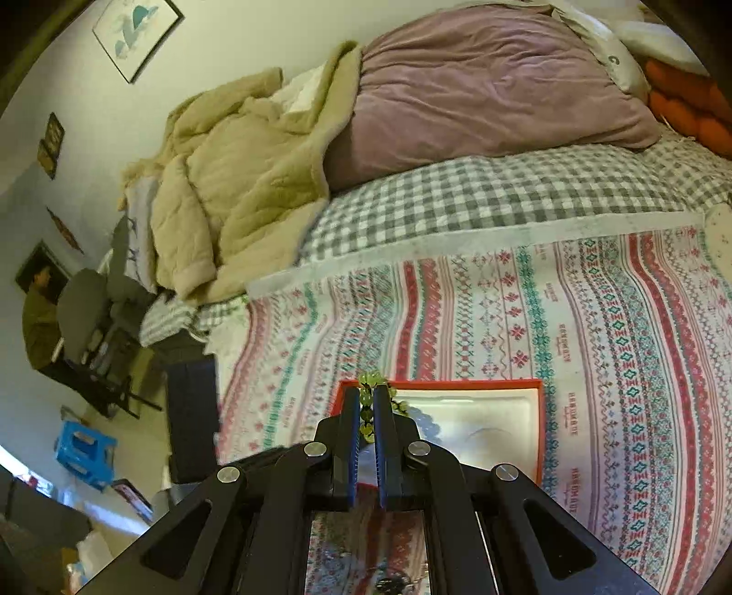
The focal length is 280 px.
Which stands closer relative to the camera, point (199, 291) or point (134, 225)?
point (199, 291)

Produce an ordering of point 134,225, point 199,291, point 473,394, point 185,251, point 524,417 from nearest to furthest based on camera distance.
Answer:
point 524,417
point 473,394
point 185,251
point 199,291
point 134,225

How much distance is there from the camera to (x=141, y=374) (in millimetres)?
1518

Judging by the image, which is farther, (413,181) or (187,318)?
(187,318)

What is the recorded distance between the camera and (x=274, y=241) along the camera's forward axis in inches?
19.88

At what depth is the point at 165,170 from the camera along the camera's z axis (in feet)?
2.029

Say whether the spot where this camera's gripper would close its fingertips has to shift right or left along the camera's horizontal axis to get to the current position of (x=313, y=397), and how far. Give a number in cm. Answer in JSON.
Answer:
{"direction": "left", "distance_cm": 6.5}

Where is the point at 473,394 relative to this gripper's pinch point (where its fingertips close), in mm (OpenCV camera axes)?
(84, 22, 80)

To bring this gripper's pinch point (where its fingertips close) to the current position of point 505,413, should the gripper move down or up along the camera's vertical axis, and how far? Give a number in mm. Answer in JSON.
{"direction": "down", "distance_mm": 36}

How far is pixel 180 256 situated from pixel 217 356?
264 millimetres

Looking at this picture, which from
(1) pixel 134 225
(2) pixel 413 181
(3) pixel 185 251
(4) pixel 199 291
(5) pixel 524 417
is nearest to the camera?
(5) pixel 524 417

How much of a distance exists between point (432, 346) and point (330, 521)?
8.26 inches

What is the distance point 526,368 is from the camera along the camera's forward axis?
0.773ft

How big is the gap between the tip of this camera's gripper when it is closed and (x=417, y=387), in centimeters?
10.9

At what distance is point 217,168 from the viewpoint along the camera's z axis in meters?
0.605

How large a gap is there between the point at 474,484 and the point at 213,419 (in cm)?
11.1

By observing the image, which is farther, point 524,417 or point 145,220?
point 145,220

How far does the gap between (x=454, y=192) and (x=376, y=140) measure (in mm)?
230

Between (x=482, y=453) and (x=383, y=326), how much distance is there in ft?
0.661

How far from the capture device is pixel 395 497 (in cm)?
6.3

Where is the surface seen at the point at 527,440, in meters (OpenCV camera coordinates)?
(0.119, 0.089, 0.172)

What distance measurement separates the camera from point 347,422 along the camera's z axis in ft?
0.298

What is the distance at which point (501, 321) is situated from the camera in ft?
0.892

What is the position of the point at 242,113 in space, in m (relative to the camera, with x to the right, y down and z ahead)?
(-0.387, -0.645, 0.635)

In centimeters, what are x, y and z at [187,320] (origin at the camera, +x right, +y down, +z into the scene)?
(-48.7, -0.2, 65.1)

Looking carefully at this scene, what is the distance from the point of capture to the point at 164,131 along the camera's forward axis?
2.411 ft

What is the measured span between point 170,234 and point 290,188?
334mm
